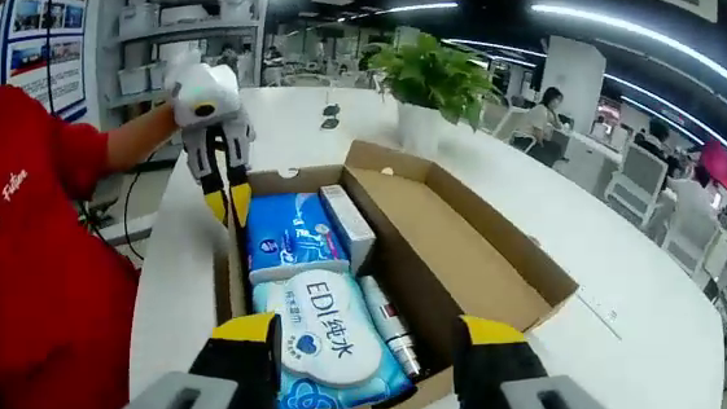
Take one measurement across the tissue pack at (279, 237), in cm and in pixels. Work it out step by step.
Physical size ~ 9.6 cm
Edge pixels: (246, 242), (334, 229)
Apparent size = sqrt((334 - 246)**2 + (242 - 229)**2) = 89 px
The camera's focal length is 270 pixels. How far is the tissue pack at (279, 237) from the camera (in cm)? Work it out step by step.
Distance from the camera = focal length * physical size / apparent size = 270 * 9.6 / 89 = 29.1 cm
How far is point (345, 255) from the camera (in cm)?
27.4
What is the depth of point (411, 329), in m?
0.229
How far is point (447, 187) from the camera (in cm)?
40.7
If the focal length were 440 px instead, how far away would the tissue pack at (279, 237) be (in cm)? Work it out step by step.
Distance from the camera = focal length * physical size / apparent size = 440 * 9.6 / 89 = 47.5 cm
